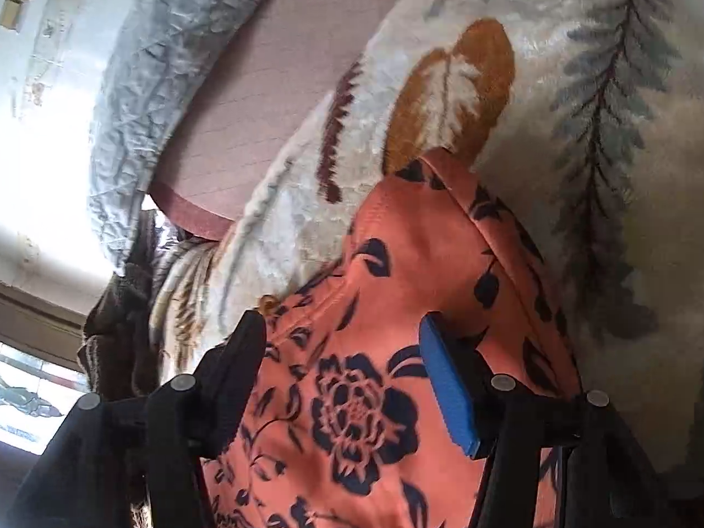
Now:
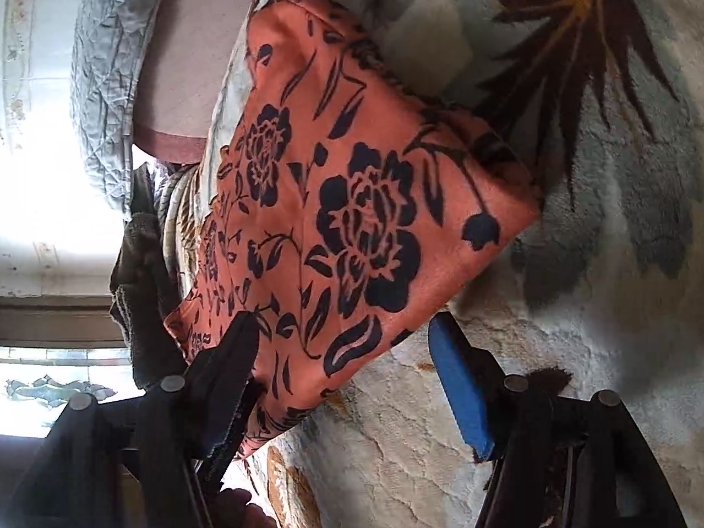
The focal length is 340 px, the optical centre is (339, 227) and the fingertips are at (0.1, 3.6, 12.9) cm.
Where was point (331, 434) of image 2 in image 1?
out of view
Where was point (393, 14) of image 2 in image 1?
[616, 324]
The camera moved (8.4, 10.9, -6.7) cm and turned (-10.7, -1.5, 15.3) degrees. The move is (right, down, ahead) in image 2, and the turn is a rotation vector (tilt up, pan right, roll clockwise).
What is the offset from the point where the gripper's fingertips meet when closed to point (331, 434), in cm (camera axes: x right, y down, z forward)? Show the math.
In image 1: out of view, so can't triangulate
Estimated depth ≈ 19.8 cm
Right of the camera ≈ -0.5 cm
Down from the camera ≈ 13.9 cm
From the fingertips = (right, down, depth) − fingertips = (-0.5, 13.9, 19.8) − (0.1, 3.6, 12.9) = (-0.6, 10.3, 6.9) cm
If I closed now, would that point be between the fingertips? no
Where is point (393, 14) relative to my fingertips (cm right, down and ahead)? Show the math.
In image 1: (616, 324)
Lens distortion: too large to triangulate
Estimated depth ≈ 16.2 cm
Right of the camera ≈ 3.0 cm
Down from the camera ≈ -12.0 cm
From the fingertips = (right, down, depth) − fingertips = (3.0, -12.0, 16.2) − (0.1, 3.6, 12.9) = (2.9, -15.6, 3.3) cm
If I closed now, would that point be between the fingertips? no
